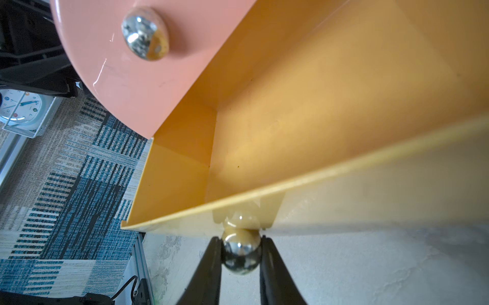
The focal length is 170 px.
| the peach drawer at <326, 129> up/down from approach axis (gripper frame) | 5.0 cm up |
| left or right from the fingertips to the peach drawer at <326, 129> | Right |
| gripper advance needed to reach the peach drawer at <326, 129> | 4.4 cm |
